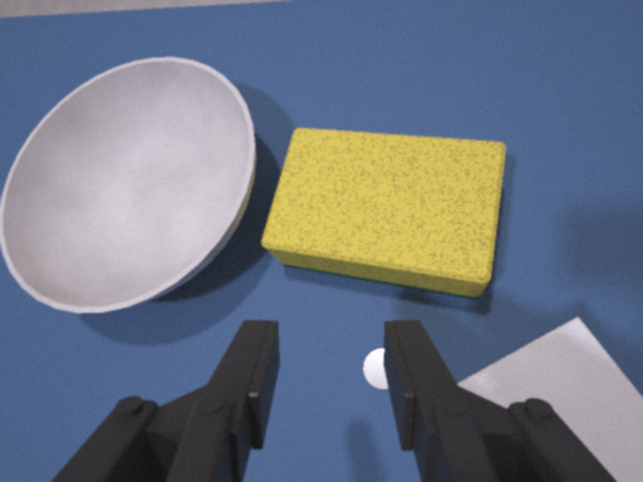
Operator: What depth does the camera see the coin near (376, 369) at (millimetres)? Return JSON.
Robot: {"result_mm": 217}
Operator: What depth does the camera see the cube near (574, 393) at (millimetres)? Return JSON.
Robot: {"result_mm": 141}
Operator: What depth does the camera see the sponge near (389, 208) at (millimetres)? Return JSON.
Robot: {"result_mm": 208}
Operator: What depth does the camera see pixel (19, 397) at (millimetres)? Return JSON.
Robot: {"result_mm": 262}
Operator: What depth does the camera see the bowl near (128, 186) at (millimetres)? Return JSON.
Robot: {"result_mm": 295}
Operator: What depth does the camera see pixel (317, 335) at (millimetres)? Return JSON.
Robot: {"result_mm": 232}
